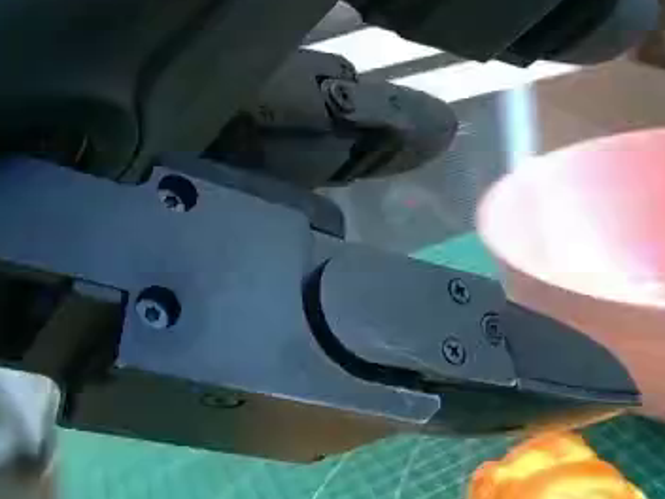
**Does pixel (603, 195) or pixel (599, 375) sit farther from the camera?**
pixel (603, 195)

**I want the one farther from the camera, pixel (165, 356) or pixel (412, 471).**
pixel (412, 471)

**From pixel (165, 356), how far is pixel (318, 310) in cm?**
about 1.9 cm

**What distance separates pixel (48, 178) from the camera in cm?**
about 6.9 cm

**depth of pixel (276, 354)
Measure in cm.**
about 7.8 cm

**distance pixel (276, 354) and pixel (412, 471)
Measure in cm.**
about 28.3 cm

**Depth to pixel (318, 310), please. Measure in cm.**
about 8.3 cm

